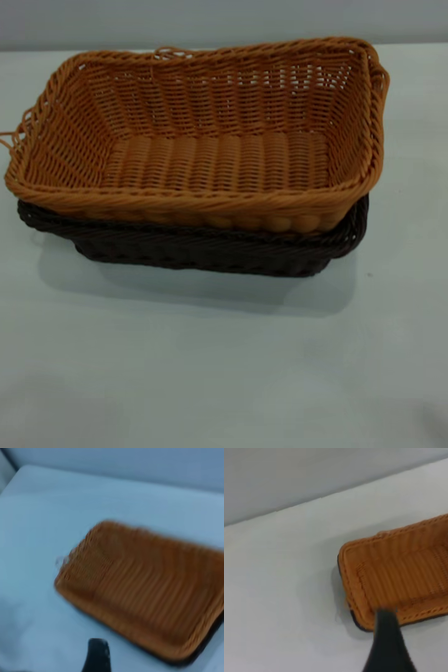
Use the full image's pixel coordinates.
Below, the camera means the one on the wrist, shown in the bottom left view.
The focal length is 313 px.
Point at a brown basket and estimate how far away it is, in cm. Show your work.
Pixel: (145, 587)
Edge pixels: (82, 539), (220, 621)
Size in the image = √((220 − 82)² + (621 − 539)²) = 161 px
True size ≈ 31.5 cm
Distance = focal length × true size / size in the image = 313 × 31.5 / 161 = 61.2 cm
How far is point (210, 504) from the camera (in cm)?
74.2
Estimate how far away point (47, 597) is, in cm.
77.6
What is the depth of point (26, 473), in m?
1.08
